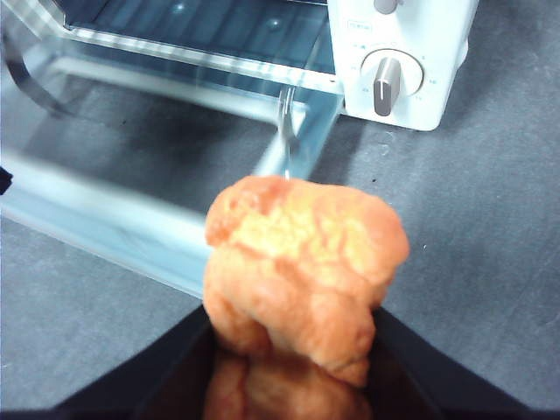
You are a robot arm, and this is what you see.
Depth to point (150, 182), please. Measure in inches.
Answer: 13.0 inches
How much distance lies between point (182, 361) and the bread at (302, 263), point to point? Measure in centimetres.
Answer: 3.3 centimetres
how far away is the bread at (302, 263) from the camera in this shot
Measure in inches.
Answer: 3.5 inches
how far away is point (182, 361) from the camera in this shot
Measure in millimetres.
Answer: 84 millimetres
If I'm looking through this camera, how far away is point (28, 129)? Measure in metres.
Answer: 0.381 metres
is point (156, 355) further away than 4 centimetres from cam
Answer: yes
